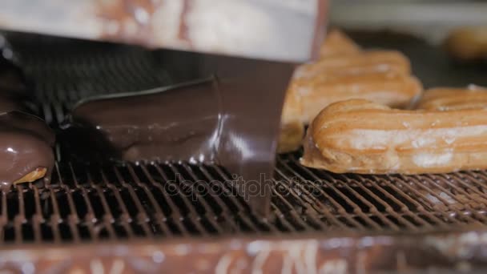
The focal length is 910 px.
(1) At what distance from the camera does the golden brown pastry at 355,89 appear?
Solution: 654mm.
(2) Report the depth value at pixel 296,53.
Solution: 453mm.
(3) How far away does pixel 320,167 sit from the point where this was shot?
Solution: 573mm.
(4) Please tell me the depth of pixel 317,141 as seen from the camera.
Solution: 566mm.
